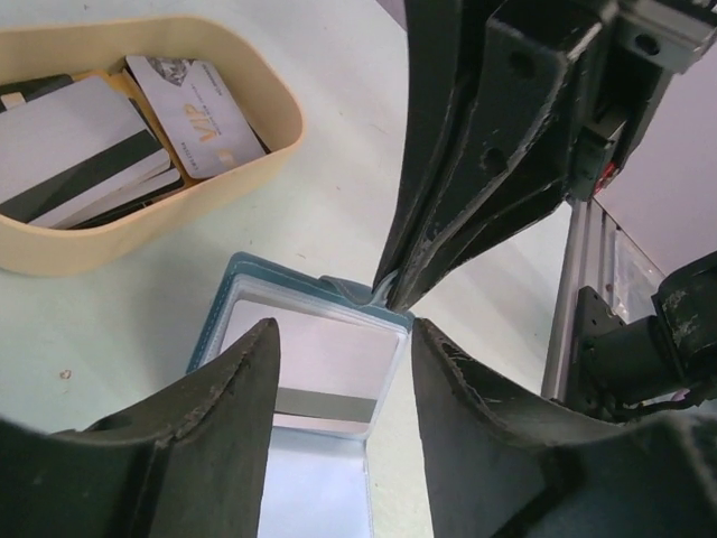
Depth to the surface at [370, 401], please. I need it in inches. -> It's roughly 9.3 in from the lens.
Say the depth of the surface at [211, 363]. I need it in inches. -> Its depth is about 4.1 in.
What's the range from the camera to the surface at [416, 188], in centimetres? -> Maybe 16.4 cm.
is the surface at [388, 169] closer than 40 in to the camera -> Yes
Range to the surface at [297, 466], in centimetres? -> Around 22.6 cm.
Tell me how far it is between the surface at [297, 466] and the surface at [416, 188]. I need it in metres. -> Just about 0.144 m.
